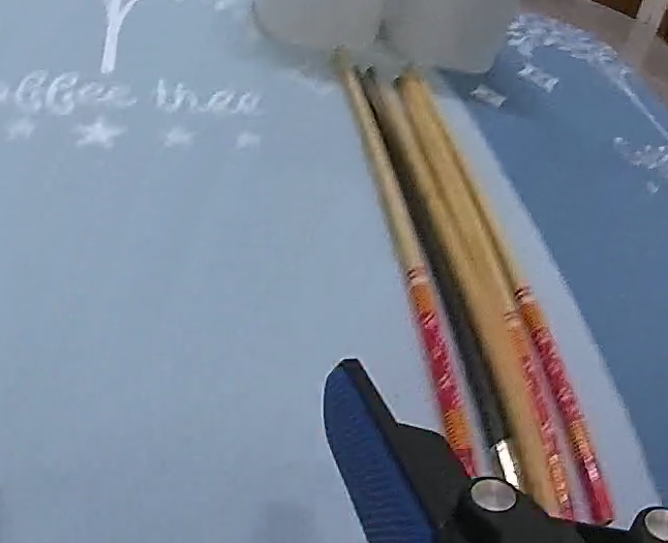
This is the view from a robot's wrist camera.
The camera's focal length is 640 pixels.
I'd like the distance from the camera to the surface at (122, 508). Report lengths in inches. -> 5.4 inches.
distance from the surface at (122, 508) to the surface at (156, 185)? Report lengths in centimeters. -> 11.7 centimeters.
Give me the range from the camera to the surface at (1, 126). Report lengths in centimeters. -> 21.0 centimeters.
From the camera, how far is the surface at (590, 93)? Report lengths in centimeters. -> 38.9 centimeters.
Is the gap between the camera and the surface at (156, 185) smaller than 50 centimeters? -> Yes.
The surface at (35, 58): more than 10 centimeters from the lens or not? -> Yes.
